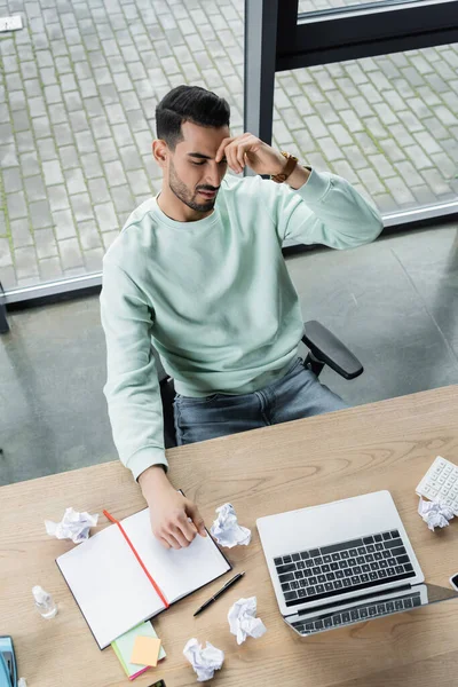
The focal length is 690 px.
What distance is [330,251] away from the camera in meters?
3.35

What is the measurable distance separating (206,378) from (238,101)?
153cm

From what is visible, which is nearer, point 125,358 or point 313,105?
point 125,358

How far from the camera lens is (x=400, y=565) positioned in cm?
151

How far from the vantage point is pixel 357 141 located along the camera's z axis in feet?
10.9

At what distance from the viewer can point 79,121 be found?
312 cm

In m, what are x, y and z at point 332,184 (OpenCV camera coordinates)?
(0.26, -0.40, 1.75)

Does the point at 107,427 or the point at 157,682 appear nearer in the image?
the point at 157,682

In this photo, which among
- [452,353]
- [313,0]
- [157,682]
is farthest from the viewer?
[452,353]

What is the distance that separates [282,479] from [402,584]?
0.35m

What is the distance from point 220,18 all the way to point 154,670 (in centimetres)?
245

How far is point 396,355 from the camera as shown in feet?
9.80

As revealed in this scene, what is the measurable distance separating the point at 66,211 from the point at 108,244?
0.78 ft

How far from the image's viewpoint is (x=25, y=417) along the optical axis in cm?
281

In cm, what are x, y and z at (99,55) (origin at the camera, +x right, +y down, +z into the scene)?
(-56, -125, 302)

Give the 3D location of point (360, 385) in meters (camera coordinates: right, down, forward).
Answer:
(0.55, 0.17, 2.90)

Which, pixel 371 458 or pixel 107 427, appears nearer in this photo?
pixel 371 458

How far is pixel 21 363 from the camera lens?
296cm

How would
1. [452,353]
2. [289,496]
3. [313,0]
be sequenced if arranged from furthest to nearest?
[452,353] → [313,0] → [289,496]

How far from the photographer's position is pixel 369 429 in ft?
5.65

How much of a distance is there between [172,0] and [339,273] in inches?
54.2

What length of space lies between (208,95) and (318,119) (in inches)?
66.6

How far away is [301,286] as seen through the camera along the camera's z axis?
3213 millimetres
